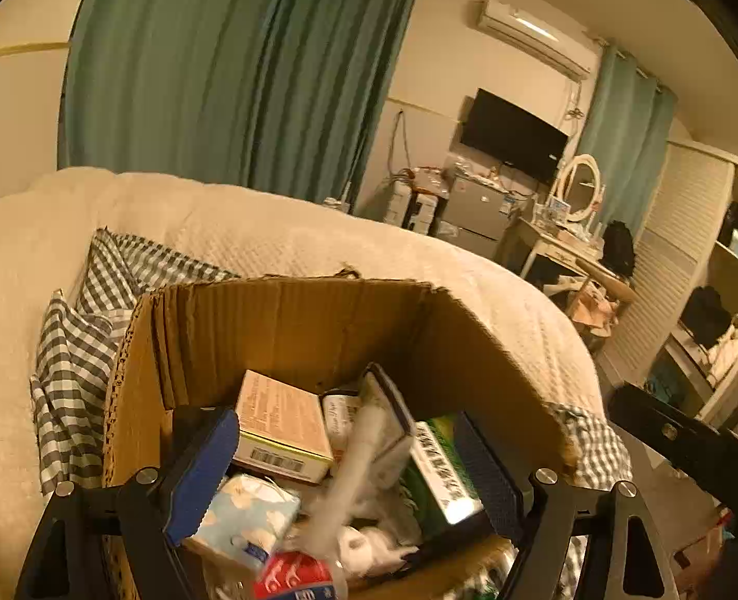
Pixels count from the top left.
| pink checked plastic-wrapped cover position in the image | No pink checked plastic-wrapped cover in view |
| depth of the open cardboard box seen at (306, 323) (mm) | 288 |
| depth of the tan carton seen at (280, 427) (mm) | 222 |
